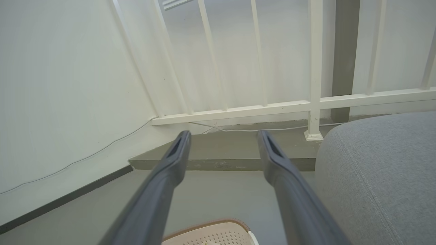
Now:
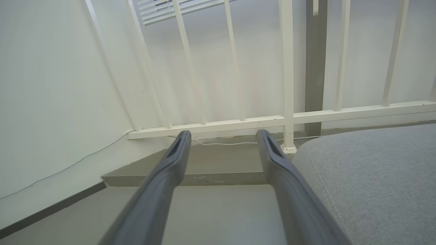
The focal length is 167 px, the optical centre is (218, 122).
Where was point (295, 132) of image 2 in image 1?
[321, 118]
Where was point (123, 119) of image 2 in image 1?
[147, 106]
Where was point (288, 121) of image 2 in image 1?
[314, 107]
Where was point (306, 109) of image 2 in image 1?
[333, 93]
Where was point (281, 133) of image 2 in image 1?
[305, 119]
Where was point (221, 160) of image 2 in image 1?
[242, 146]
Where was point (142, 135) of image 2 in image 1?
[164, 122]
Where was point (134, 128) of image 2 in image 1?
[157, 115]
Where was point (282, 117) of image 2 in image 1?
[308, 102]
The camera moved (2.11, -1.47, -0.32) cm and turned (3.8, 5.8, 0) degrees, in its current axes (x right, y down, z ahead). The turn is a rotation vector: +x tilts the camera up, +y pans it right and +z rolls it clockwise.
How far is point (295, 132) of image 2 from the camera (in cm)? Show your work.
In image 1: (321, 118)
Lens distortion: small
With the camera's turn undone = (321, 118) rotated by (-3.8, -5.8, 0) degrees = (299, 129)
Disparity in x = 299 - 295 = 4 px, too small to triangulate
Estimated depth ~ 96.4 cm
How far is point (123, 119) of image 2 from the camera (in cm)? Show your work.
In image 1: (147, 106)
Lens distortion: small
With the camera's turn undone = (147, 106) rotated by (-3.8, -5.8, 0) degrees = (126, 117)
Disparity in x = 126 - 123 = 3 px, too small to triangulate
Estimated depth ~ 90.5 cm
